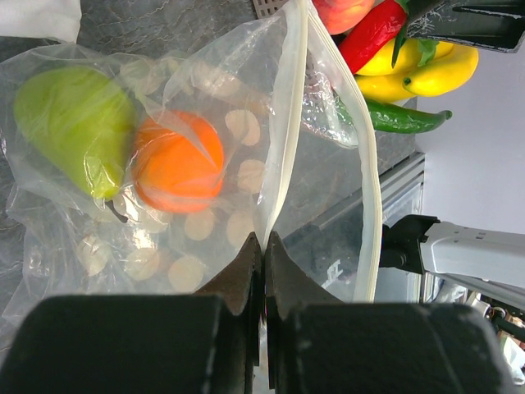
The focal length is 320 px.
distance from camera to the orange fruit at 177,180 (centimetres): 23.3
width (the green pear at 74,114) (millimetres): 87
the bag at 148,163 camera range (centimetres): 23.1
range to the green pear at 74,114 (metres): 0.214
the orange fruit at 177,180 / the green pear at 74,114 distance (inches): 3.2
